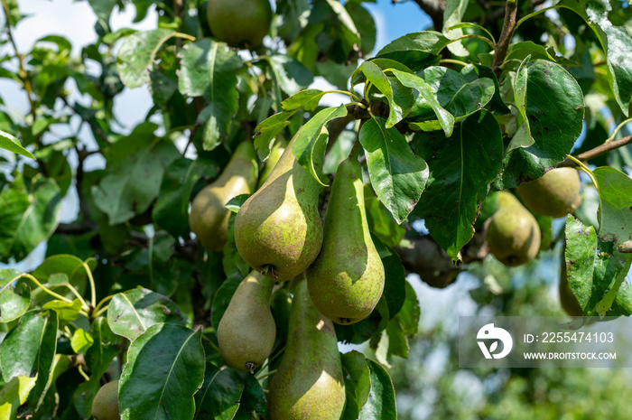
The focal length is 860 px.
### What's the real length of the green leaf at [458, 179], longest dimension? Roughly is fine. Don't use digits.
ten centimetres

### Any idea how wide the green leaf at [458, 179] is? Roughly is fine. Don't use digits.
six centimetres

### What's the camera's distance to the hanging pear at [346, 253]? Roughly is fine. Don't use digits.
sixty centimetres

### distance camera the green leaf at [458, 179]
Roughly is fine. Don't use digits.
sixty-five centimetres

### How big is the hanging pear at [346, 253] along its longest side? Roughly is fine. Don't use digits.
twelve centimetres

